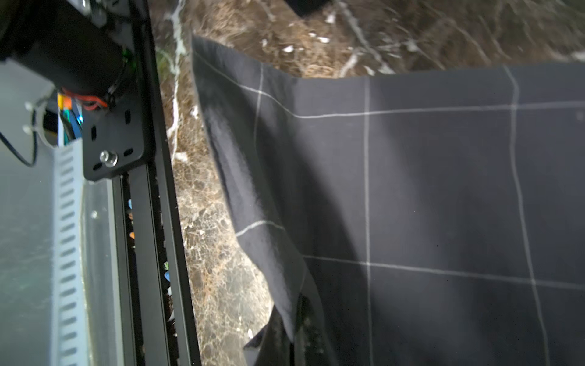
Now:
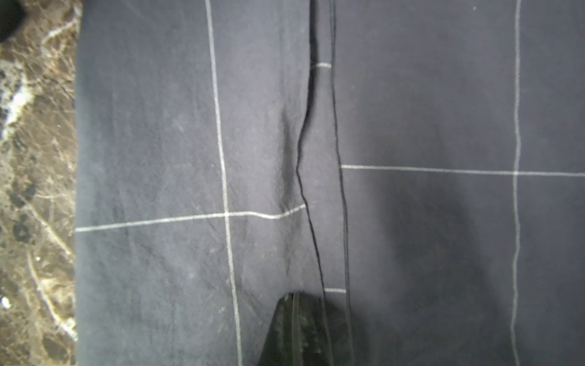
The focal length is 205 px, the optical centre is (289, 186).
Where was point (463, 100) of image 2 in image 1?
out of view
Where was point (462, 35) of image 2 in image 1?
out of view
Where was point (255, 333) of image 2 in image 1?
out of view
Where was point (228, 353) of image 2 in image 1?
out of view
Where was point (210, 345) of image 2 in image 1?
out of view
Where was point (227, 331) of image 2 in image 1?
out of view
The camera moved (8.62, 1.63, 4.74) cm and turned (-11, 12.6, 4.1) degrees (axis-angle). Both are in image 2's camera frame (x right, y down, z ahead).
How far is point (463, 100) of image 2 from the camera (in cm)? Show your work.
Same point in image 1: out of view, so can't triangulate
Estimated depth ≈ 9.7 cm
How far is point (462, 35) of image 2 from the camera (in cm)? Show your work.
Same point in image 1: out of view, so can't triangulate
Estimated depth ≈ 9.7 cm
